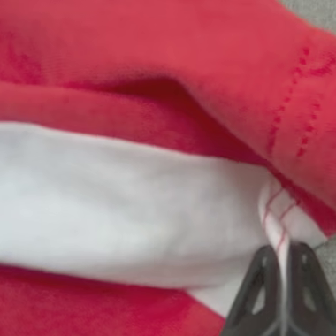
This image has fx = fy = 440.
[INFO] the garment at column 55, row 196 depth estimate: 0.10 metres.
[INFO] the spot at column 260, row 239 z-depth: 0.09 metres.
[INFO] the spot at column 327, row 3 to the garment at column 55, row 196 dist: 0.11 metres.
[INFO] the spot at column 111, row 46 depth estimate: 0.09 metres.
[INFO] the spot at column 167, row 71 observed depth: 0.08 metres.
